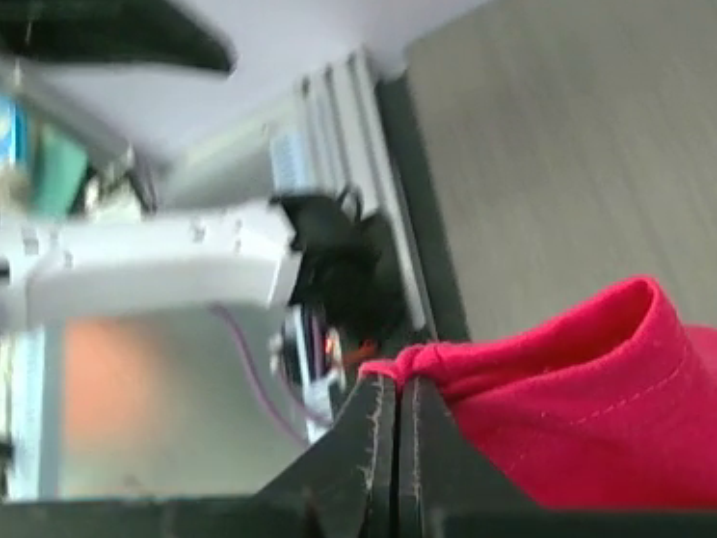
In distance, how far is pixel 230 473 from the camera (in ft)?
2.252

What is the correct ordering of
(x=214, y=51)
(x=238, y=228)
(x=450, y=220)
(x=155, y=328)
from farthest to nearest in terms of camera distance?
(x=155, y=328), (x=450, y=220), (x=238, y=228), (x=214, y=51)

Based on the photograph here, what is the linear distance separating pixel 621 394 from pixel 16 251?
0.411 meters

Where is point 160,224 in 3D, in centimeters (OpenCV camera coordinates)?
(-13.1, -2.9, 51.6)

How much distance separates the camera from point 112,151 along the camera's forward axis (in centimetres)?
87.0

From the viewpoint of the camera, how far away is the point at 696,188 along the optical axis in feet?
1.867

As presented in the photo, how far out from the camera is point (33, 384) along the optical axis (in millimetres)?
869

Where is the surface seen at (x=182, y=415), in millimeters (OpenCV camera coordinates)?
(-172, 144, 747)

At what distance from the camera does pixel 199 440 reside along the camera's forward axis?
72.1cm

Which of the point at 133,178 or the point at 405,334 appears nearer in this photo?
the point at 405,334

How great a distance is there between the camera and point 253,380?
716 millimetres

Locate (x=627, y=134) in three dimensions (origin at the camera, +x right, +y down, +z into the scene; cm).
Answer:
(22.5, -11.3, 62.0)

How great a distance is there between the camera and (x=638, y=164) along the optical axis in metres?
0.603

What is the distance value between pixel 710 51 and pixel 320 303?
0.383m

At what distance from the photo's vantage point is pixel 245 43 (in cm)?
79.7

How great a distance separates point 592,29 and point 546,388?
2.040 ft

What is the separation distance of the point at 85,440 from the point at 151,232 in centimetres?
38.7

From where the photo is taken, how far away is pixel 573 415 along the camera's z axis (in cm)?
14.2

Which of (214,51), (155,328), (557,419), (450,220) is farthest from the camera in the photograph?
(155,328)

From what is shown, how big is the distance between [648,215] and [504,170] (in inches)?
5.51

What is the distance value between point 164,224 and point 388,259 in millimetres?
230

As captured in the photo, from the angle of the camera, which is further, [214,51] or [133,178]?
[133,178]
